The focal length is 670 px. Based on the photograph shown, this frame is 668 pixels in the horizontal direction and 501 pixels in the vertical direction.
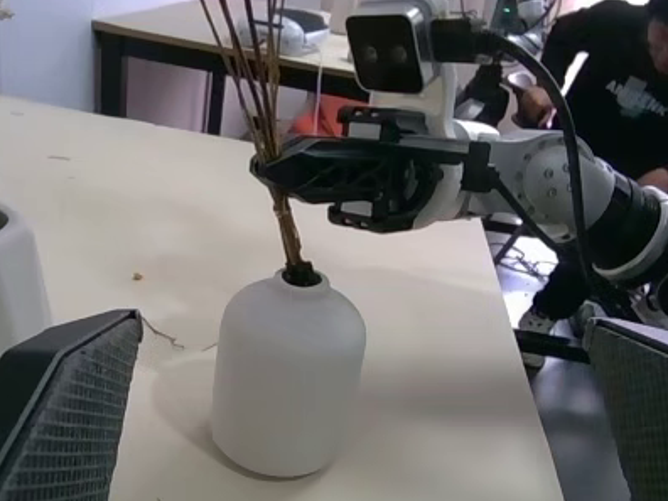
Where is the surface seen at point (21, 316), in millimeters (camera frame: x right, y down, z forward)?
(-105, 22, 218)

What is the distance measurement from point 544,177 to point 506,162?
2.4 centimetres

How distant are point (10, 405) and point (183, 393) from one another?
1.022 ft

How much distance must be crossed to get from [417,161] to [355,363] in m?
0.106

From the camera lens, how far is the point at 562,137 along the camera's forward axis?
1.261 ft

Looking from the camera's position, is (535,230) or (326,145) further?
(535,230)

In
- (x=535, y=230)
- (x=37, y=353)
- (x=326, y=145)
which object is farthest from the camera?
(x=535, y=230)

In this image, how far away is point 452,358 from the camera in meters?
0.448

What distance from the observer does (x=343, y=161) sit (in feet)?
1.030

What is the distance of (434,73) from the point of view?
33.4 cm

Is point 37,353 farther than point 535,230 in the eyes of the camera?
No

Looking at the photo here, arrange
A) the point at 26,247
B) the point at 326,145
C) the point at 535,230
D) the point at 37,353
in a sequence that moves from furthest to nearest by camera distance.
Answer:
the point at 535,230, the point at 326,145, the point at 26,247, the point at 37,353

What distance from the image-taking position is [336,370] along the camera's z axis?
0.302 metres

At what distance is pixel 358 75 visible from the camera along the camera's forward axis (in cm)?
35.2

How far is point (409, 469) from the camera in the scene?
344 mm

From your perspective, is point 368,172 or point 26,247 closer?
point 26,247

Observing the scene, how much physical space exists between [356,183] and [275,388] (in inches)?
4.17

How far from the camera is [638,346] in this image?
89mm

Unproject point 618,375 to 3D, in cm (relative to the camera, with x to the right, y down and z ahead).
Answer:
(4.0, 1.8, 9.4)

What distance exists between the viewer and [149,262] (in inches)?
19.77

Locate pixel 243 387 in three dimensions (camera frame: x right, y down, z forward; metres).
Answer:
(-0.042, 0.064, 0.308)

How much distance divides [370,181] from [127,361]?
0.244 metres

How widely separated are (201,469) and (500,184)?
0.221 m
